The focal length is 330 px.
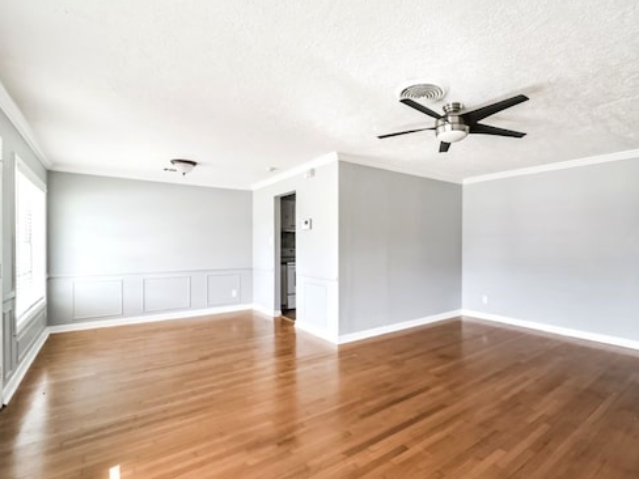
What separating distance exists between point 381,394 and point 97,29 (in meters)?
3.15

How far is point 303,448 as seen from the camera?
6.96 feet

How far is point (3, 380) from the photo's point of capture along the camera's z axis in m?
3.04

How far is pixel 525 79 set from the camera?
2.16 m

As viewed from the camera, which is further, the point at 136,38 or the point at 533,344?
the point at 533,344

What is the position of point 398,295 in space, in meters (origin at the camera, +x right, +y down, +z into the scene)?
(1.21, 0.83, 4.79)

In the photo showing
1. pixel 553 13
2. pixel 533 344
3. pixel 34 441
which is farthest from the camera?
pixel 533 344

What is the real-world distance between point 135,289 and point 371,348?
408 cm

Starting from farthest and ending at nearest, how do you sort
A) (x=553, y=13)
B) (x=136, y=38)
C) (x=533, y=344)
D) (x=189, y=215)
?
(x=189, y=215) > (x=533, y=344) > (x=136, y=38) > (x=553, y=13)

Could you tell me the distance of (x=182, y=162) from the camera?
15.4 ft

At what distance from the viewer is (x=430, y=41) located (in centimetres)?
182

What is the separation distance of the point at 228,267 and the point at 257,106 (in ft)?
14.0

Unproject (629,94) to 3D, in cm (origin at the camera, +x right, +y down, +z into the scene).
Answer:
(242, -113, 229)

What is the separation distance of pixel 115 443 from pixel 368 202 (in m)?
3.50

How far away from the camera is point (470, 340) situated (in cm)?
415

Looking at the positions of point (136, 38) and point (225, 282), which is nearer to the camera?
point (136, 38)

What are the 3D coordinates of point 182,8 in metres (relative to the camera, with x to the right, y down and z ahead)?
(-0.65, -1.14, 1.72)

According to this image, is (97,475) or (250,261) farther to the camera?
(250,261)

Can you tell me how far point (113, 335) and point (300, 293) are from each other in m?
2.66

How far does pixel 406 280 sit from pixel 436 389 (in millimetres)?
2168

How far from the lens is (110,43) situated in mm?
2075

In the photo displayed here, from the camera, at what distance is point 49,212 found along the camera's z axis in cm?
531

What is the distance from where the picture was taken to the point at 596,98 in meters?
2.38
